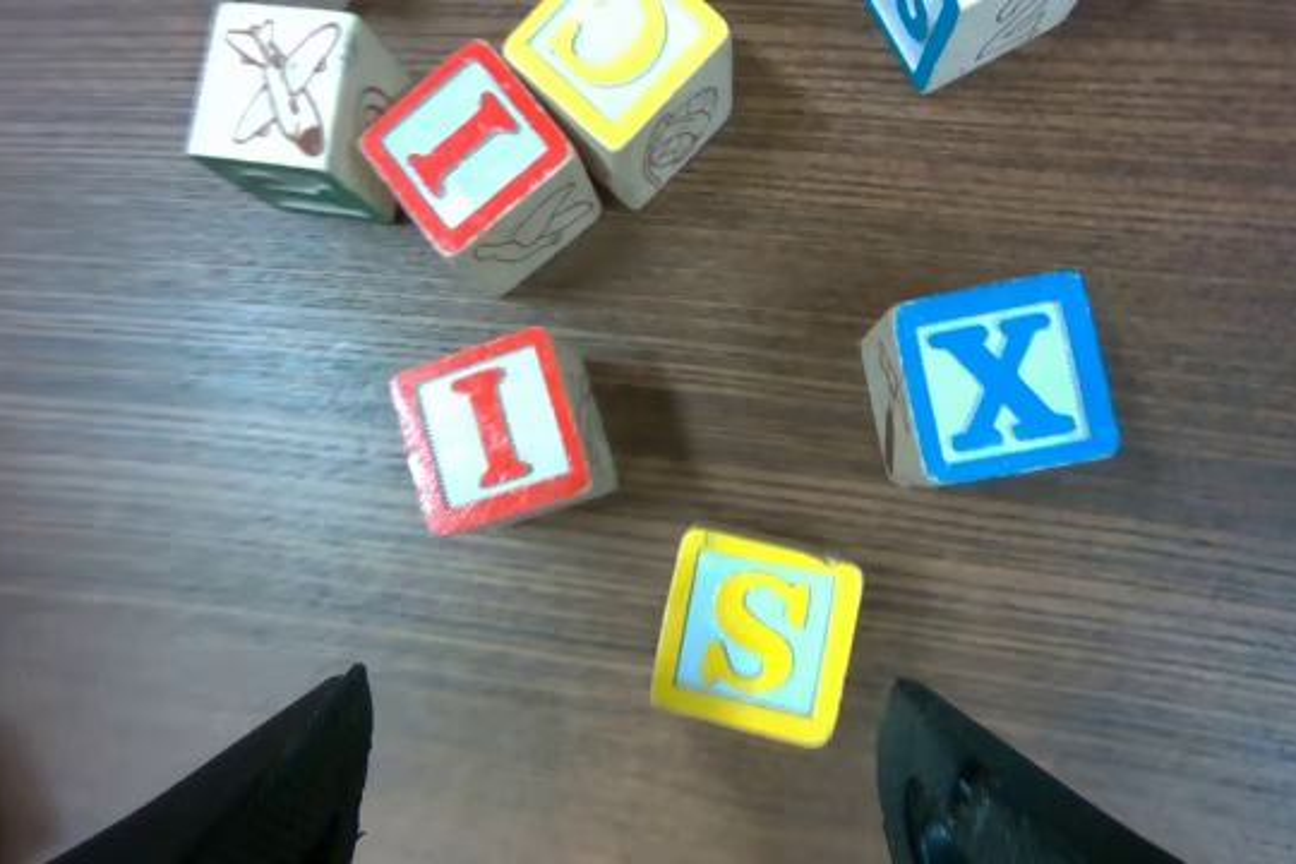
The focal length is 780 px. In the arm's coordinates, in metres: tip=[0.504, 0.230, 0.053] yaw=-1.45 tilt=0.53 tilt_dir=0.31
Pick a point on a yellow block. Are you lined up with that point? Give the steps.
Yellow block: pixel (613, 85)
Going straight down, the gripper lands at: (645, 661)
Error right in the picture ~ -0.006 m
Error up in the picture ~ 0.096 m
Picture right, in the arm's axes = (cos(yaw), sin(yaw)) = (cos(-1.45), sin(-1.45)) = (0.121, -0.993)
Picture up, in the arm's axes = (-sin(yaw), cos(yaw)) = (0.993, 0.121)
Move = error right * picture right + error up * picture up = -0.006 * (0.121, -0.993) + 0.096 * (0.993, 0.121) = (0.095, 0.018) m
Goal = tip + move = (0.504, 0.230) + (0.095, 0.018) = (0.599, 0.248) m
Distance to move = sqrt(0.095**2 + 0.018**2) = 0.097 m
Lined up (within 0.02 m)? 0.097 >= 0.02, so no
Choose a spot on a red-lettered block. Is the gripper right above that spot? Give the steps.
Red-lettered block: pixel (512, 459)
Going straight down, the gripper lands at: (645, 661)
Error right in the picture ~ -0.023 m
Error up in the picture ~ 0.033 m
Picture right, in the arm's axes = (cos(yaw), sin(yaw)) = (cos(-1.45), sin(-1.45)) = (0.121, -0.993)
Picture up, in the arm's axes = (-sin(yaw), cos(yaw)) = (0.993, 0.121)
Move = error right * picture right + error up * picture up = -0.023 * (0.121, -0.993) + 0.033 * (0.993, 0.121) = (0.030, 0.027) m
Goal = tip + move = (0.504, 0.230) + (0.030, 0.027) = (0.534, 0.257) m
Distance to move = sqrt(0.030**2 + 0.027**2) = 0.040 m
Lined up (within 0.02 m)? 0.040 >= 0.02, so no
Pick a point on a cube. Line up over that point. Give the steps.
Cube: pixel (752, 663)
Going straight down, the gripper lands at: (645, 661)
Error right in the picture ~ 0.017 m
Error up in the picture ~ 0.000 m
Picture right, in the arm's axes = (cos(yaw), sin(yaw)) = (cos(-1.45), sin(-1.45)) = (0.121, -0.993)
Picture up, in the arm's axes = (-sin(yaw), cos(yaw)) = (0.993, 0.121)
Move = error right * picture right + error up * picture up = 0.017 * (0.121, -0.993) + 0.000 * (0.993, 0.121) = (0.002, -0.017) m
Goal = tip + move = (0.504, 0.230) + (0.002, -0.017) = (0.506, 0.213) m
Distance to move = sqrt(0.002**2 + (-0.017)**2) = 0.017 m
Lined up before the move (within 0.02 m)? 0.017 < 0.02, so yes
